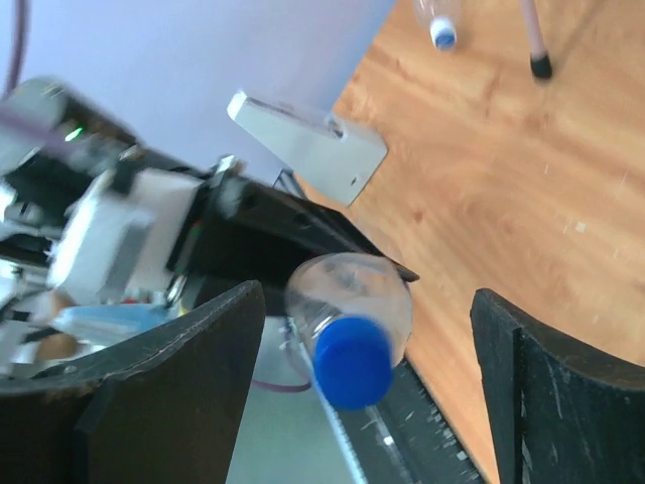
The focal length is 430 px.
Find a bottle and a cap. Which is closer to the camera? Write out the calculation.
Bottle: at (348, 297), depth: about 19.3 cm
Cap: at (354, 368), depth: about 15.4 cm
Comparison: 15.4 < 19.3
Closer: cap
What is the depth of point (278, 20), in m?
0.678
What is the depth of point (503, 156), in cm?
45.0
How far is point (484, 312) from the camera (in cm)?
12.9
